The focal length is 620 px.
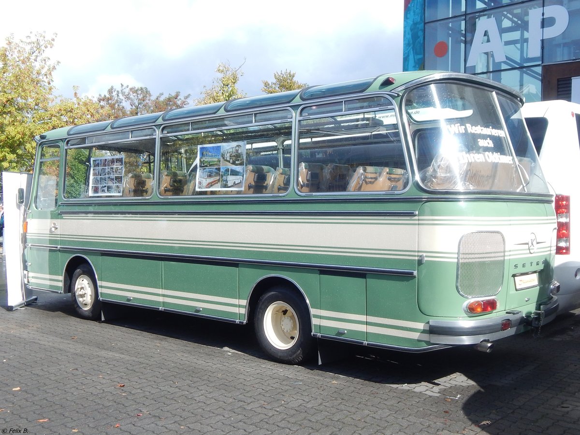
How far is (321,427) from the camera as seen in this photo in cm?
486

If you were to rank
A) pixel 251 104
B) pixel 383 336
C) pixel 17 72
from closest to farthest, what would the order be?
pixel 383 336, pixel 251 104, pixel 17 72

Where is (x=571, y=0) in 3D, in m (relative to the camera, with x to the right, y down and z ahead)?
(7.25, -5.58, 15.93)

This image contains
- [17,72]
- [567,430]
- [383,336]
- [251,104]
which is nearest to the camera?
[567,430]

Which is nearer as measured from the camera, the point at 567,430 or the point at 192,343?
the point at 567,430

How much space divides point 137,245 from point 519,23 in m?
13.4

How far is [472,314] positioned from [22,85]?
2245 cm

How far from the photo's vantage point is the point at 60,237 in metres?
9.70

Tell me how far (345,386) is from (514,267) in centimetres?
199

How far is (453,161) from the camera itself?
566 cm

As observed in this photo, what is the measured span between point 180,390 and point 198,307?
1.85 m

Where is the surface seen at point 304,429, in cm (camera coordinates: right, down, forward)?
(11, 165, 482)

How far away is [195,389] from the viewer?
590cm

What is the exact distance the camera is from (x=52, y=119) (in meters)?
24.6

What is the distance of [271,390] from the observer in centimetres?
586

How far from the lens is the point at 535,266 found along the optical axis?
626 cm

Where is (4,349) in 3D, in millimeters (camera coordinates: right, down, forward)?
(-3535, 1629, 7648)

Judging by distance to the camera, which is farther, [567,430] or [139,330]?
[139,330]

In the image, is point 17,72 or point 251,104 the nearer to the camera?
point 251,104

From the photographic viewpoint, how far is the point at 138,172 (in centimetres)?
864

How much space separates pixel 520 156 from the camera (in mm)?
6500

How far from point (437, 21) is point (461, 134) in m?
14.5

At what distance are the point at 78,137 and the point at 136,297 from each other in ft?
9.30
